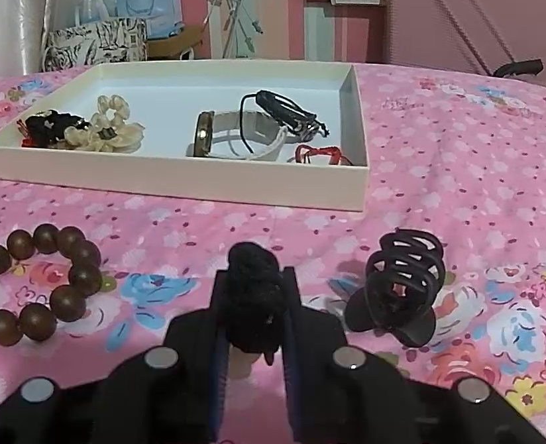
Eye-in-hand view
### I want the one farther from the camera, the point at (8, 80) or the point at (21, 216).
the point at (8, 80)

### Determine whether the point at (248, 23) is located at a distance greater than 71 in from the camera.
no

### Checking: how far is the point at (24, 308) from my camera right now?
approximately 7.0 in

### Which of the point at (184, 435) and the point at (332, 293) is the camera farther from?
the point at (332, 293)

### Any idea how far the point at (248, 23) is from the point at (123, 171)?
approximately 38.9 in

